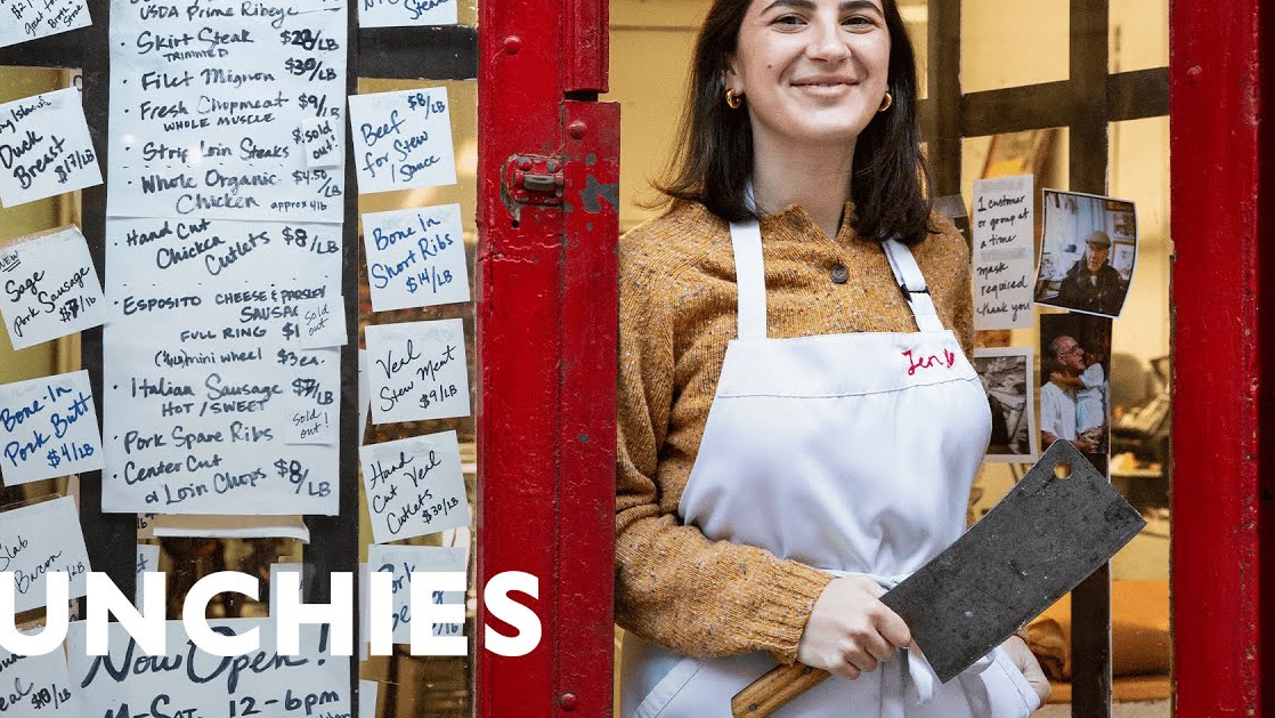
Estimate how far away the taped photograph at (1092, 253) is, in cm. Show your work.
Opposite edges: (1087, 193), (1087, 314)
True span ≈ 23.5 cm
Apparent span = 314 - 193 = 121 px
Focal length ≈ 1380 px
Depth = focal length * true span / apparent span = 1380 * 23.5 / 121 = 268.0 cm
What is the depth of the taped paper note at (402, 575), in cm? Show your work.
Opposite edges: (367, 568), (467, 568)
True span ≈ 13.6 cm
Apparent span = 467 - 367 = 100 px
Depth = focal length * true span / apparent span = 1380 * 13.6 / 100 = 187.7 cm
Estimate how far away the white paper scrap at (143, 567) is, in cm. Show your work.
Opposite edges: (146, 544), (142, 610)
True span ≈ 8.8 cm
Apparent span = sqrt((146 - 142)^2 + (610 - 544)^2) = 66 px
Depth = focal length * true span / apparent span = 1380 * 8.8 / 66 = 184.0 cm
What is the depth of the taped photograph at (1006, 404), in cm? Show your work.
Opposite edges: (1002, 347), (1008, 462)
True span ≈ 24.1 cm
Apparent span = sqrt((1008 - 1002)^2 + (462 - 347)^2) = 115 px
Depth = focal length * true span / apparent span = 1380 * 24.1 / 115 = 289.2 cm
